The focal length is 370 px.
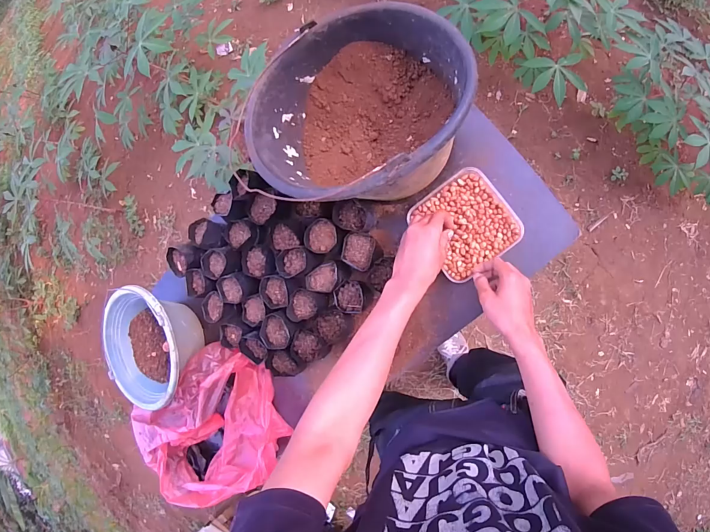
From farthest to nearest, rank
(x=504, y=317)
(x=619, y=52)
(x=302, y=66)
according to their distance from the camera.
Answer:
(x=619, y=52)
(x=302, y=66)
(x=504, y=317)

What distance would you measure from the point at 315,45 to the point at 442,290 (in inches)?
18.07

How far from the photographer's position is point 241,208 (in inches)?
26.84

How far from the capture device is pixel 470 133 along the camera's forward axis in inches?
24.27

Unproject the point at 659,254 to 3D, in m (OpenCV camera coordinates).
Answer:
(1.205, -0.066, 1.108)

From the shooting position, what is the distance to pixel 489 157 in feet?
1.968

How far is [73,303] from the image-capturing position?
1.944m

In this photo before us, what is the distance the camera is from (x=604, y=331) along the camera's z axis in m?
1.185

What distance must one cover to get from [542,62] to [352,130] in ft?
2.689

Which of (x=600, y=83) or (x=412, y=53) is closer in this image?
(x=412, y=53)

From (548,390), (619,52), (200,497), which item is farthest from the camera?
(619,52)

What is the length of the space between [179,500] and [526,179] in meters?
1.004

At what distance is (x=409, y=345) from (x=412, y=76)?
46.2cm

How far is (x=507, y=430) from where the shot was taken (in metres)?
0.420

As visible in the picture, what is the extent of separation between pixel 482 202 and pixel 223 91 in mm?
1548

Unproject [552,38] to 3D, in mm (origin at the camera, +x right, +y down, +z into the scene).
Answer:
(777, -986, 1167)

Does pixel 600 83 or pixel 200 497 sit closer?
pixel 200 497

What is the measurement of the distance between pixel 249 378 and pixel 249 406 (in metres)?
0.058

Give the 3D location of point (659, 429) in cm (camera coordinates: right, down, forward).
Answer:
(135.4, 74.5, 112.0)

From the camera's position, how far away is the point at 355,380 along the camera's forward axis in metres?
0.398

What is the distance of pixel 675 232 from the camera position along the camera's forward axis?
107.9 cm

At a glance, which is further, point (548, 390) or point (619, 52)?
point (619, 52)

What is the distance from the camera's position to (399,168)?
16.33 inches
